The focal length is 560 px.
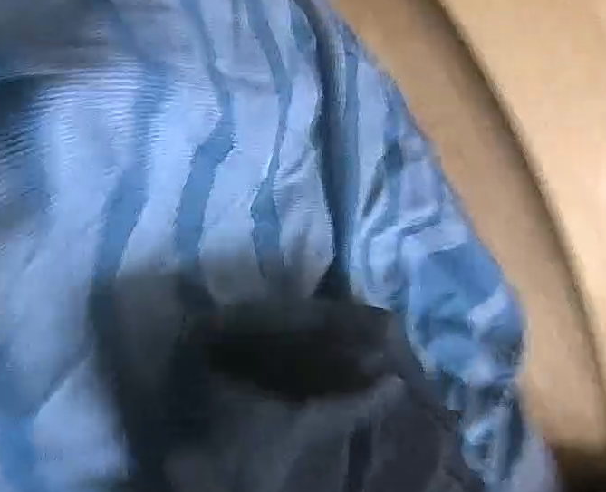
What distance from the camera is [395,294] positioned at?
0.321 meters

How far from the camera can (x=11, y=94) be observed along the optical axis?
0.483 feet

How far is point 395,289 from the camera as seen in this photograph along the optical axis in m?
0.321

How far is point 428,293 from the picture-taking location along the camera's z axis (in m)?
0.351

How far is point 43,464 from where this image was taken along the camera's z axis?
155 millimetres

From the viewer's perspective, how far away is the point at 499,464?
43.1cm

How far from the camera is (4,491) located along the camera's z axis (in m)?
0.143
